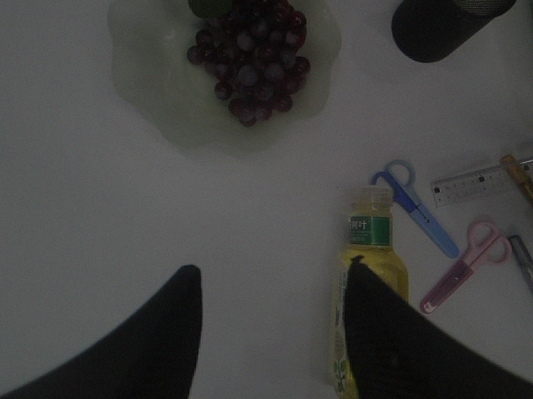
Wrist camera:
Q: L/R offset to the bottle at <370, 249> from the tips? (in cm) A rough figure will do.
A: 9 centimeters to the right
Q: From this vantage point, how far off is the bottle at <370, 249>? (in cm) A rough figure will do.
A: 39 centimeters
